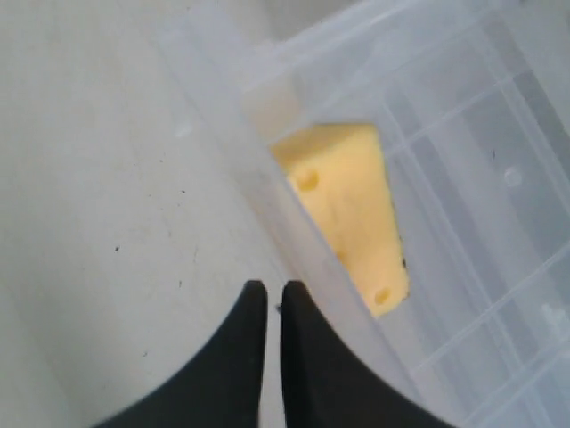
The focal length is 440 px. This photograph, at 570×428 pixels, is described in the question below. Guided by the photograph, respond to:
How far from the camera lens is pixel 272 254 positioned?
0.292 metres

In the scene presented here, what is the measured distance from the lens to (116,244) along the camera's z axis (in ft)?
0.846

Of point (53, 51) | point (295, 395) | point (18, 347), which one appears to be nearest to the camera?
point (295, 395)

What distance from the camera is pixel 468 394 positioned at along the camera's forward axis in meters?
0.299

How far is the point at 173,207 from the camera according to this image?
0.907 ft

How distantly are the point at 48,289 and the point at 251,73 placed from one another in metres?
0.197

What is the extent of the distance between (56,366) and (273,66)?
243 mm

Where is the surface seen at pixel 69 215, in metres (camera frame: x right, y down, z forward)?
(-0.123, 0.010, 0.253)

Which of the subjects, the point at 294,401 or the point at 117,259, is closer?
the point at 294,401

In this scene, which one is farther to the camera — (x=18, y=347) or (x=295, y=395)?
(x=18, y=347)

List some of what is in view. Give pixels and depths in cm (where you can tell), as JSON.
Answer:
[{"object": "yellow sponge", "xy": [347, 209]}, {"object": "open translucent top drawer", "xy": [227, 99], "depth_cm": 31.4}]

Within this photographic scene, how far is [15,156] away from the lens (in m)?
0.252

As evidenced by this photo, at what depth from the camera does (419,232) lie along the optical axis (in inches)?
12.67

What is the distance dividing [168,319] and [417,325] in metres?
0.166

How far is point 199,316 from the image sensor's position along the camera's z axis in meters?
0.264

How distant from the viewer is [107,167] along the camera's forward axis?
0.882 ft

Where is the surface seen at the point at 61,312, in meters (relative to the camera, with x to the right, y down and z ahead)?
(-0.119, 0.062, 0.237)
